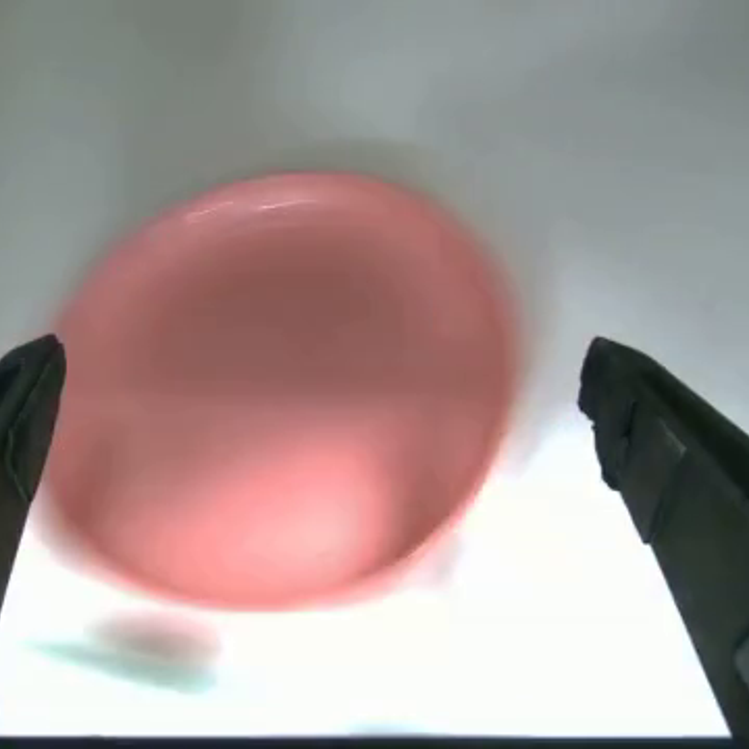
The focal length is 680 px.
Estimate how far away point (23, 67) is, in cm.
33.6
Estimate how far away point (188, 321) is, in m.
0.23
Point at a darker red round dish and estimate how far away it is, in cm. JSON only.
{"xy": [283, 385], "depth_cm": 21.7}
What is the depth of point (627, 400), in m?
0.11
